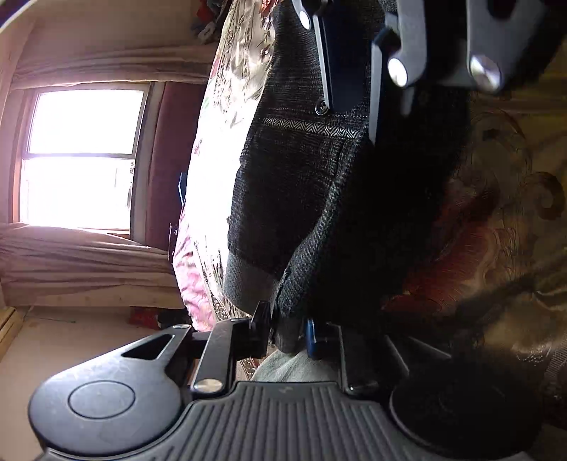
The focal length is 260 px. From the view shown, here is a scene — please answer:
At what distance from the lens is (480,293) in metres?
0.095

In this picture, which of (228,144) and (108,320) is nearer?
(228,144)

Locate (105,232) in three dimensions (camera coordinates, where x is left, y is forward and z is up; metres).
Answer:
(1.616, 1.977, 0.104)

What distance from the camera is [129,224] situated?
2091 mm

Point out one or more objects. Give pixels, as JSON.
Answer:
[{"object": "bright window", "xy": [82, 156]}]

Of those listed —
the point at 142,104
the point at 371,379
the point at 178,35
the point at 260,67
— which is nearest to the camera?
the point at 371,379

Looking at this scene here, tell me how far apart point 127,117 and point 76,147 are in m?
0.599

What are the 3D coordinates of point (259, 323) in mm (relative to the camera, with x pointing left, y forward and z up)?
(11, 110, -34)

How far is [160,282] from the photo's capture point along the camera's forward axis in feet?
6.825

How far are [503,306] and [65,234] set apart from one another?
264.5 cm

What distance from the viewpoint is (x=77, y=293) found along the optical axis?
185.7 cm

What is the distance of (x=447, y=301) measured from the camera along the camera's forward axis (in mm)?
110

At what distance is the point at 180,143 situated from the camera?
194.7 cm

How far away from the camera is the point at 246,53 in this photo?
0.469 metres

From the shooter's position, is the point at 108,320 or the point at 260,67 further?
the point at 108,320

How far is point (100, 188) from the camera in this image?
2.047 m

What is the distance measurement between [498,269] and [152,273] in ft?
7.626

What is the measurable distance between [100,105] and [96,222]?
1.153 metres
